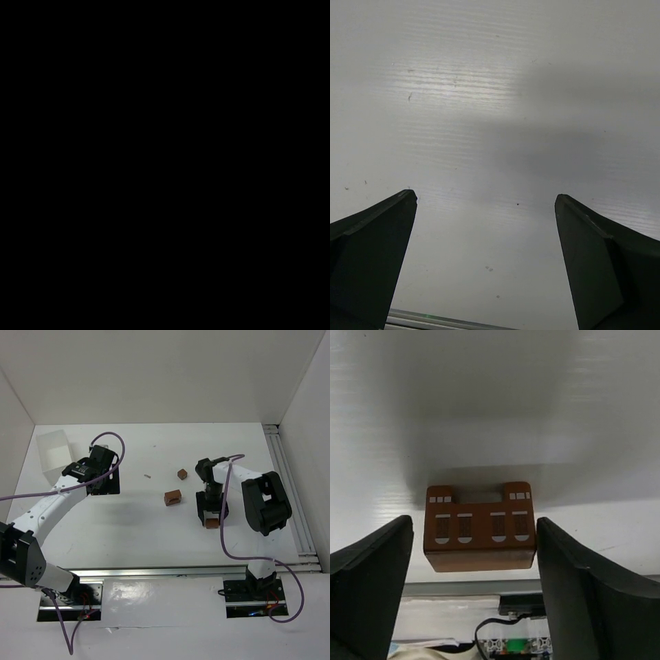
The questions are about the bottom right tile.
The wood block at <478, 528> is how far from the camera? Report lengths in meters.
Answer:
From the lens, the wood block at <478, 528> is about 0.127 m away.
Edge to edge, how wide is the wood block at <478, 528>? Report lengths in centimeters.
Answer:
In reality, the wood block at <478, 528> is 4.4 cm wide.
